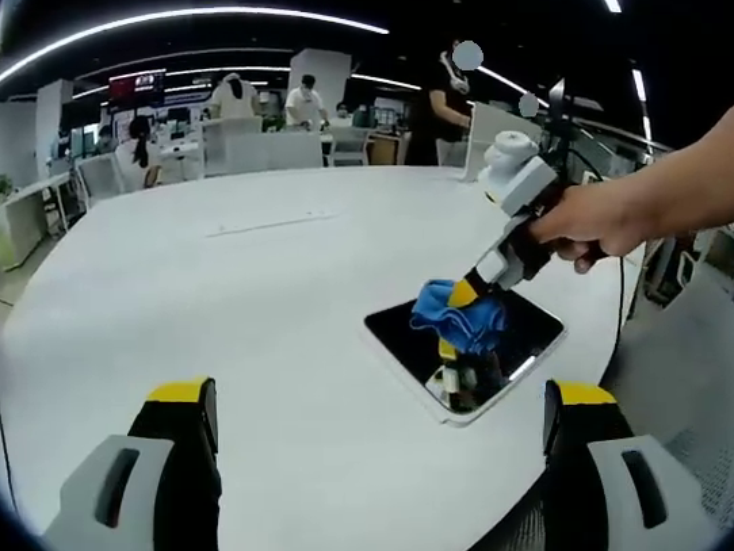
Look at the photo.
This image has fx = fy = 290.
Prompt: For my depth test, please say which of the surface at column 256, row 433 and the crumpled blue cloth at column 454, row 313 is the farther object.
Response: crumpled blue cloth at column 454, row 313

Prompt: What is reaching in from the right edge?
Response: It is a person's bare arm, with the hand holding a gripper device.

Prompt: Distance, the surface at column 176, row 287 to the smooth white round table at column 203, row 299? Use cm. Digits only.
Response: 7.0

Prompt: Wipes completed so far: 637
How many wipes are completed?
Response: 637 wipes

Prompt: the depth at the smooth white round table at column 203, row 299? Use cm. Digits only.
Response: 34.7

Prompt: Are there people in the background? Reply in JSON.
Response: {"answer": "yes"}

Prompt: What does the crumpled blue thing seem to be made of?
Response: Soft fabric

